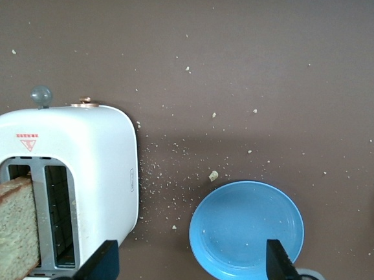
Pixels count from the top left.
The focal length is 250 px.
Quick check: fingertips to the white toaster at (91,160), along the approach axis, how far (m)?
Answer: 0.121m along the approach axis.
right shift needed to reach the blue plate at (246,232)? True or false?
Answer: True.
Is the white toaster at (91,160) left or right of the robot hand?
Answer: Confirmed: left.
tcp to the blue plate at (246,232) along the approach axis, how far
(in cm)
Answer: Roughly 27.8cm.
